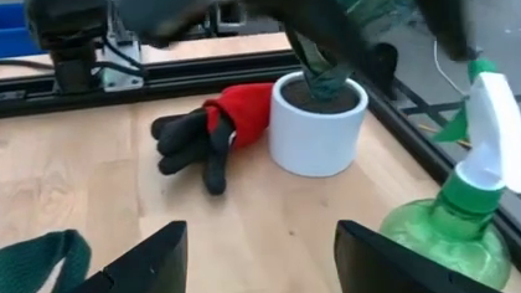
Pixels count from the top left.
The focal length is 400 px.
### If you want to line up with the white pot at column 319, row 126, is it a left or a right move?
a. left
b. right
b

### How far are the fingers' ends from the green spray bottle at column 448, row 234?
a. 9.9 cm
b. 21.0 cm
b

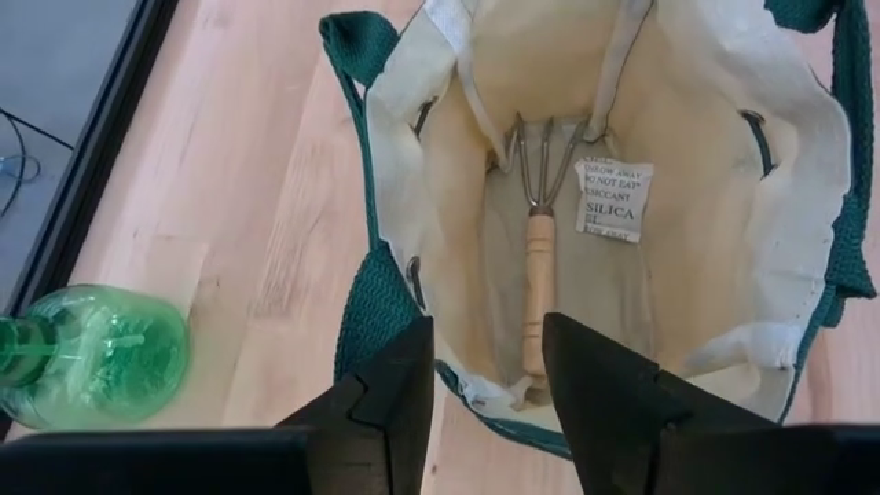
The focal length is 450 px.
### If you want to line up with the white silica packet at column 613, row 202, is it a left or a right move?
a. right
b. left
a

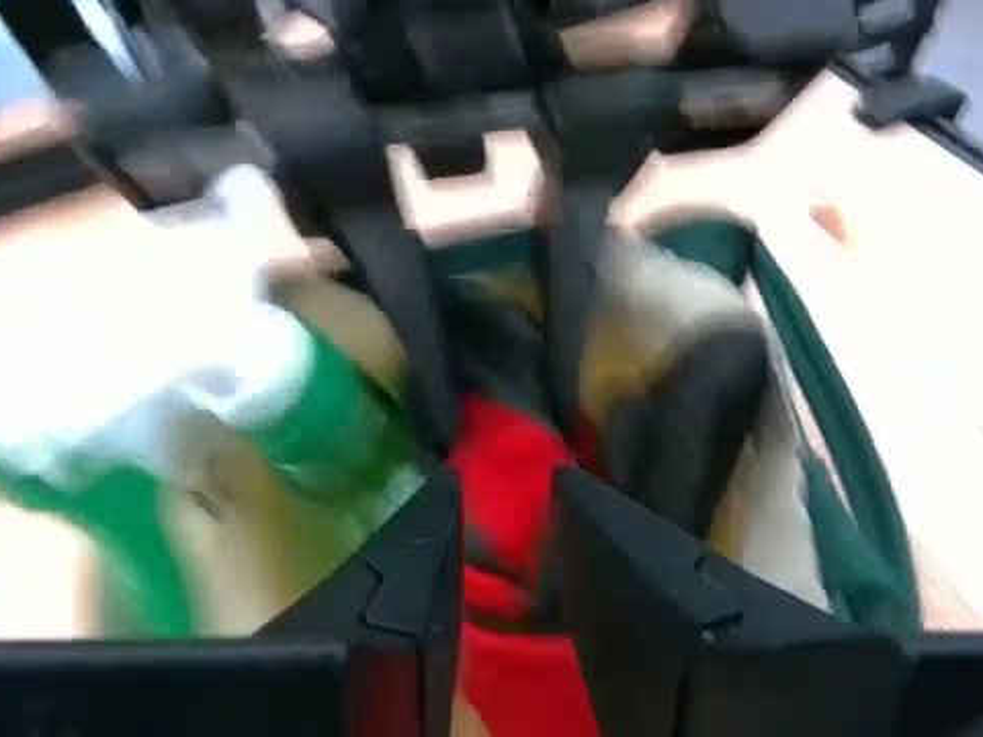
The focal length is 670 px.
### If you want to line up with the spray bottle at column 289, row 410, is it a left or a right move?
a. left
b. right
a

